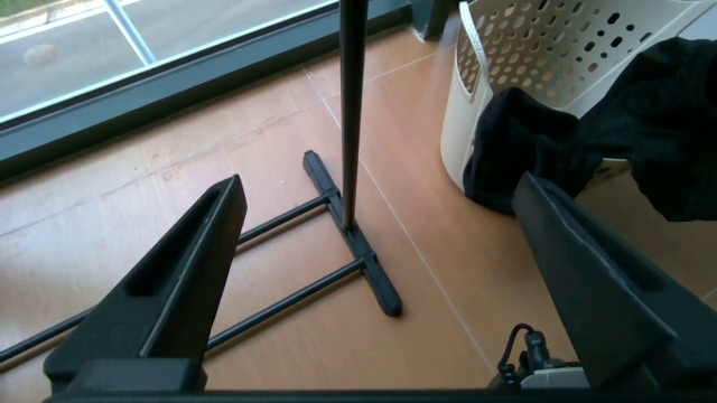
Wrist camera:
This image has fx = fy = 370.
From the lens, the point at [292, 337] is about 27.8in away.
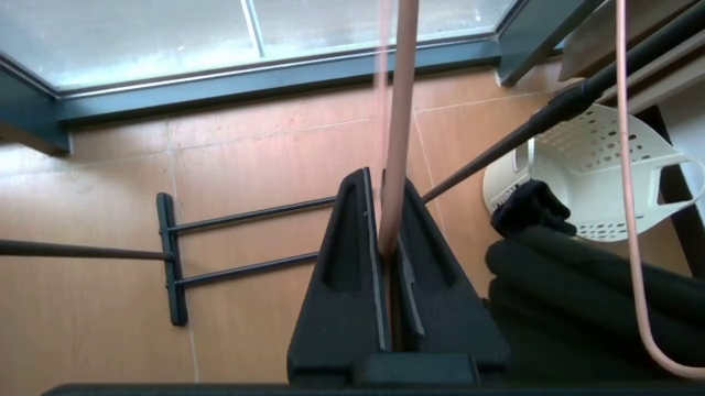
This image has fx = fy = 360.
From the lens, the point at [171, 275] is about 41.6in away.
